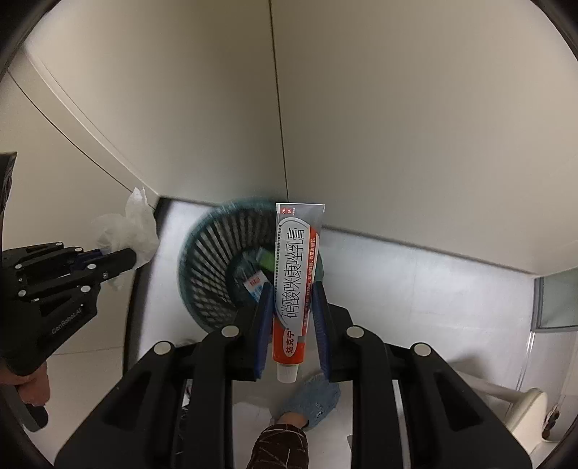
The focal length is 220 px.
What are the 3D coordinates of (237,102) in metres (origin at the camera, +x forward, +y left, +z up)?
(0.215, 0.065, 0.150)

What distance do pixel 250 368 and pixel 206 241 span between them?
441 millimetres

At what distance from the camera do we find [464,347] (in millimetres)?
544

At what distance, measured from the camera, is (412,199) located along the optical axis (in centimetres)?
33.3

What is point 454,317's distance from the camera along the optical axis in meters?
0.576

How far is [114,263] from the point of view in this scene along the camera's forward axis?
0.132 m

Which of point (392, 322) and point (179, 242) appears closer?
point (392, 322)

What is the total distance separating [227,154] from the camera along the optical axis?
1.080ft

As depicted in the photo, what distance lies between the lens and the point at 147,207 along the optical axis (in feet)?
0.523

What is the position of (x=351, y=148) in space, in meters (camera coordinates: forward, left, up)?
(0.256, -0.071, 0.109)

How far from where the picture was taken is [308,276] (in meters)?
0.119

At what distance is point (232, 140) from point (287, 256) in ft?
0.784

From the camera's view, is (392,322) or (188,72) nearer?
(188,72)

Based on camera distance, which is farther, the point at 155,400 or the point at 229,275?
the point at 229,275

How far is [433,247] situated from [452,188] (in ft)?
1.053

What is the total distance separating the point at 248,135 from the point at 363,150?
5.98 inches

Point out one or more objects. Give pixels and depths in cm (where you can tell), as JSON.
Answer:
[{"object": "floor", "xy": [415, 289], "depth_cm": 60.9}, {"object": "glass panel", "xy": [556, 303]}, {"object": "tissue", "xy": [134, 224], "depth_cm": 15.0}]

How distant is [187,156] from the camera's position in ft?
1.154
